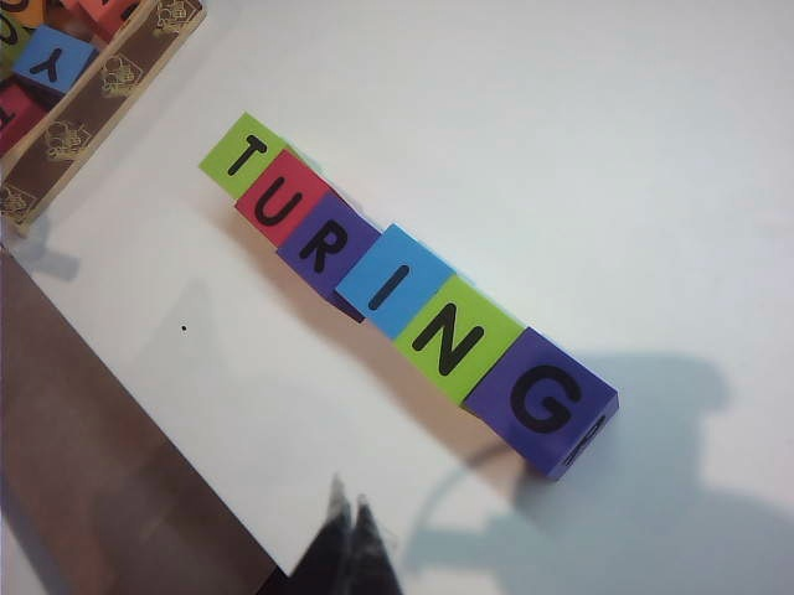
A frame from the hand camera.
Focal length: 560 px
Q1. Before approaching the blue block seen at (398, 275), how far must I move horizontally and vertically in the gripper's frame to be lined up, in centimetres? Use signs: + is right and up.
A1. (0.2, -7.0)

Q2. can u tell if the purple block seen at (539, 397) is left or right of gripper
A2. right

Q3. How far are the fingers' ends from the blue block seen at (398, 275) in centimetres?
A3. 21.8

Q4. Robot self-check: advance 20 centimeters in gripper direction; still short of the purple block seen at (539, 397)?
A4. no

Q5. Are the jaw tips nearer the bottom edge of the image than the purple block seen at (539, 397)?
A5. yes

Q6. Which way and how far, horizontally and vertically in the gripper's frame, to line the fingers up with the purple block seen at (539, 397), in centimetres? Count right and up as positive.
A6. (6.9, -9.6)

